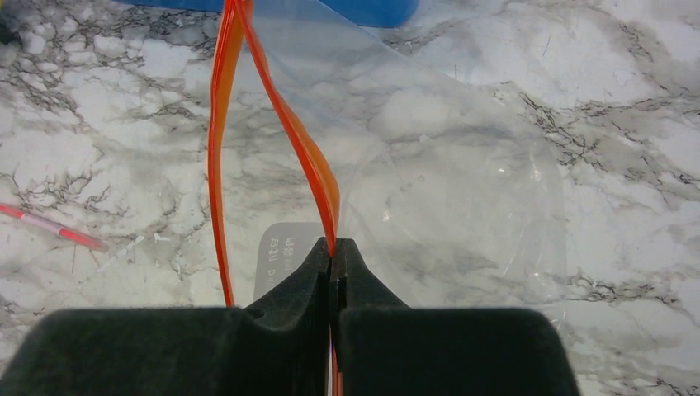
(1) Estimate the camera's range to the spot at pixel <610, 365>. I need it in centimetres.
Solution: ~29.1 cm
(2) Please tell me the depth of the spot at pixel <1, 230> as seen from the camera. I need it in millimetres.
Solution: ~382 mm
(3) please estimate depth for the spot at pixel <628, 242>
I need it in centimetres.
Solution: ~29.6 cm
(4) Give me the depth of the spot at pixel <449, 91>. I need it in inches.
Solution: ~12.8 in
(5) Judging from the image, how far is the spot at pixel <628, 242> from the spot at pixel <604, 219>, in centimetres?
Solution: ~2.7 cm
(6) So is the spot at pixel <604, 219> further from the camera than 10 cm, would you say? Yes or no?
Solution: Yes
